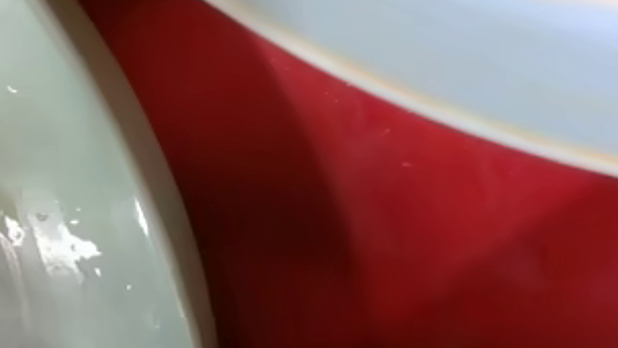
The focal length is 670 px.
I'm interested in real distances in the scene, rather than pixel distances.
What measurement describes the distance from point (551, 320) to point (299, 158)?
0.035 metres

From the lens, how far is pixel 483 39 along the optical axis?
75 millimetres

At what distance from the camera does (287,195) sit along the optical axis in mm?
87

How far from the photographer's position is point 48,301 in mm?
99

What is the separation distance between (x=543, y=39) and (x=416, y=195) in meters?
0.022

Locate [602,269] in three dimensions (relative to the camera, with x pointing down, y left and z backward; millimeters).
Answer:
(11, -32, -80)

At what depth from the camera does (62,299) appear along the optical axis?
98 millimetres

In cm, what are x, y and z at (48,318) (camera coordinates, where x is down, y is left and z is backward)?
(2.3, 4.1, -10.0)

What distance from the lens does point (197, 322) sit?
0.091 meters

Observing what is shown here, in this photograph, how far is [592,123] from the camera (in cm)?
7.5

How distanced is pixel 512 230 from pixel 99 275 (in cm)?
5.6

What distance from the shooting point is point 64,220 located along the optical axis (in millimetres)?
94

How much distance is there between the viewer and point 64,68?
86 mm

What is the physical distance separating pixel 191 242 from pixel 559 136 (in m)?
0.048

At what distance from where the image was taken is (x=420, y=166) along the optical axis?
82 millimetres

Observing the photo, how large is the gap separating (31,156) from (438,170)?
5.6cm

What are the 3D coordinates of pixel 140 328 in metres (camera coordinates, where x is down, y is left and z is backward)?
(0.023, 0.025, -0.095)
